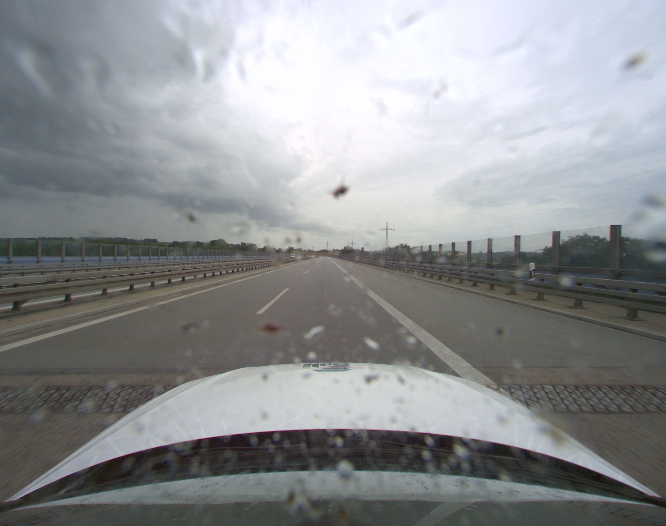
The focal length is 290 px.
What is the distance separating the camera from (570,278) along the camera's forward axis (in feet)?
26.7

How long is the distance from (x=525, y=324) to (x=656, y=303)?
2.30 meters

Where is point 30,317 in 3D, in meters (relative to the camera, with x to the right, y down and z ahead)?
(-6.82, 1.21, 6.31)

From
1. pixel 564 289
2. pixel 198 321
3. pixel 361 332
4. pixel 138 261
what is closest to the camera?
pixel 361 332

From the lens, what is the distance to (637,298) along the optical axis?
6.28 metres

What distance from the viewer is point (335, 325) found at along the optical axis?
6236mm

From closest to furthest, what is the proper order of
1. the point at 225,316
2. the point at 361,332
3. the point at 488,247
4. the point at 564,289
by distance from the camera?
the point at 361,332 < the point at 225,316 < the point at 564,289 < the point at 488,247

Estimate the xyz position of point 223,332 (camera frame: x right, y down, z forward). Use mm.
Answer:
(-2183, 1359, 5728)

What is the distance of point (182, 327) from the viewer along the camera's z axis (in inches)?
243

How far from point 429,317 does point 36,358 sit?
724 cm

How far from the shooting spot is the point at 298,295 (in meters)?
10.9

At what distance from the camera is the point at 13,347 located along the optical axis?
4802 millimetres

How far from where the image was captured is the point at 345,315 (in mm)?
7251

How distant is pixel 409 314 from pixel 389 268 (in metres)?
22.1

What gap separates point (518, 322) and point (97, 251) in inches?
1336

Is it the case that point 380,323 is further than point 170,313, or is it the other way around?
point 170,313

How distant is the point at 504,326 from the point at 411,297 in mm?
4155

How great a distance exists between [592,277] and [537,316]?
1879mm

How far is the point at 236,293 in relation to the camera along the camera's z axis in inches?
461

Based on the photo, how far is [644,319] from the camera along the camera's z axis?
20.8 feet

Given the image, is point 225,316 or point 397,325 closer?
point 397,325

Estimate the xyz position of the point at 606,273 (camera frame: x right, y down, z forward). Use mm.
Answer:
(7721, 287, 8561)

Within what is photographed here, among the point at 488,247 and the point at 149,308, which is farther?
the point at 488,247
